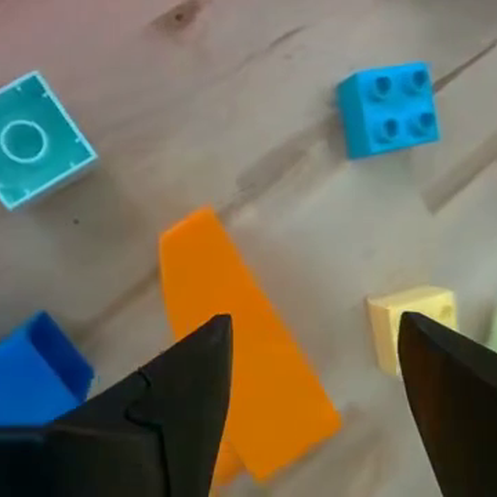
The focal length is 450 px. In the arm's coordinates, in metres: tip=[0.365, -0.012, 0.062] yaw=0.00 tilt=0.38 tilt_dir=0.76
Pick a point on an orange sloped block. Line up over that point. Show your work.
Orange sloped block: pixel (245, 351)
Spot straight below the gripper: (271, 296)
Gap right in the picture ≈ -0.010 m
Gap up in the picture ≈ -0.019 m
Picture right, in the arm's axes = (cos(yaw), sin(yaw)) = (cos(0.00), sin(0.00)) = (1.000, 0.000)
Picture up, in the arm's axes = (-sin(yaw), cos(yaw)) = (0.000, 1.000)
Move = gap right × picture right + gap up × picture up = -0.010 × (1.000, 0.000) + (-0.019) × (0.000, 1.000) = (-0.010, -0.019) m
Goal = tip + move = (0.365, -0.012) + (-0.010, -0.019) = (0.355, -0.031) m
Distance to move = √((-0.010)² + (-0.019)²) = 0.021 m
Lined up before the move (within 0.02 m)? 0.021 ≥ 0.02, so no
